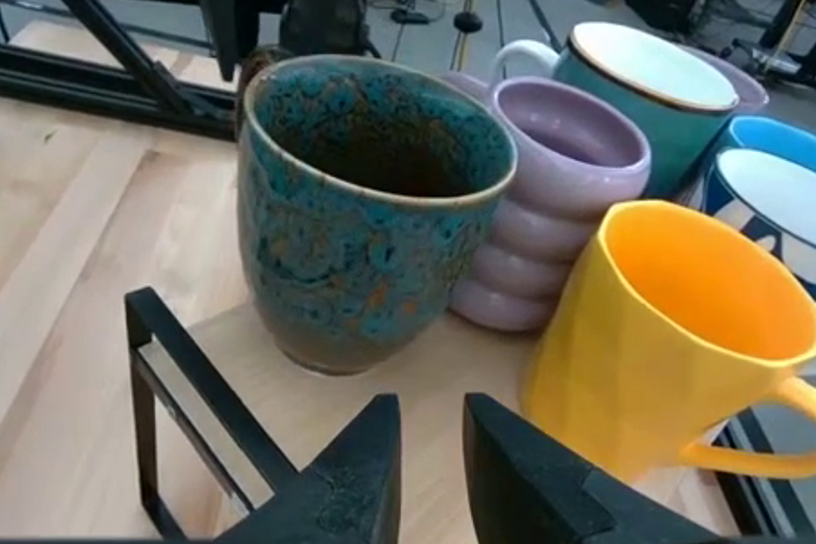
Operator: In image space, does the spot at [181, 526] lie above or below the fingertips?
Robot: The spot at [181, 526] appears below the fingertips in the picture.
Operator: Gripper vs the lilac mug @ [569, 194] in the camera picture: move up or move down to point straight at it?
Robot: As shown by the wrist cam, the gripper reaches the lilac mug @ [569, 194] in aim by moving up.
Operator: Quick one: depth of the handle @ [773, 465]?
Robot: The distance between the lens and the handle @ [773, 465] is 225 mm.
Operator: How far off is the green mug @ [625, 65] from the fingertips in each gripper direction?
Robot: Getting the fingertips onto the green mug @ [625, 65] requires moving 113 mm right, 70 mm up and 225 mm forward.
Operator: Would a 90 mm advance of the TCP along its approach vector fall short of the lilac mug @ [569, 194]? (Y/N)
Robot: Y
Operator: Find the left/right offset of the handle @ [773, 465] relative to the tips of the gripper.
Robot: Laterally, the handle @ [773, 465] lies away from the gripper tips by 141 mm right.
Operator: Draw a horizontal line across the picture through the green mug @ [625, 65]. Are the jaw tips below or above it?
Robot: In the picture, the jaw tips are below the green mug @ [625, 65].
